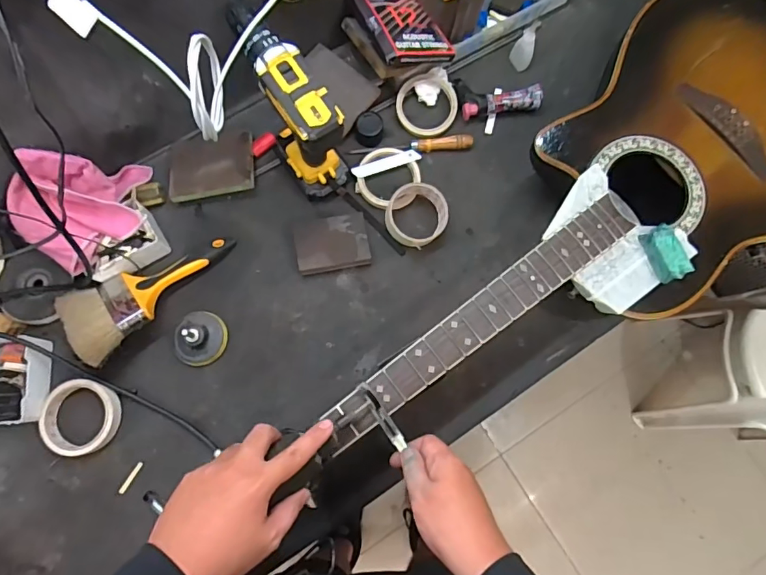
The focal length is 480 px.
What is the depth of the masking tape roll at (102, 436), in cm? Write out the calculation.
Opposite edges: (38, 418), (122, 418)
Physical size: about 10.8 cm
Size in pixels = 122 - 38 = 84 px
Depth = focal length * physical size / size in pixels = 480 * 10.8 / 84 = 61.7 cm
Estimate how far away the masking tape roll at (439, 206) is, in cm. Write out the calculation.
Opposite edges: (416, 182), (417, 248)
Physical size: about 9.3 cm
Size in pixels = sqrt((417 - 416)^2 + (248 - 182)^2) = 66 px
Depth = focal length * physical size / size in pixels = 480 * 9.3 / 66 = 67.6 cm
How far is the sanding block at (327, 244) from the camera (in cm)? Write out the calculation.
Opposite edges: (295, 249), (368, 236)
Physical size: about 10.4 cm
Size in pixels = sqrt((368 - 295)^2 + (249 - 236)^2) = 74 px
Depth = focal length * physical size / size in pixels = 480 * 10.4 / 74 = 67.5 cm
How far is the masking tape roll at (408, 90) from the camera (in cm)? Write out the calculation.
Opposite edges: (429, 71), (429, 137)
Physical size: about 10.1 cm
Size in pixels = 137 - 71 = 66 px
Depth = focal length * physical size / size in pixels = 480 * 10.1 / 66 = 73.5 cm
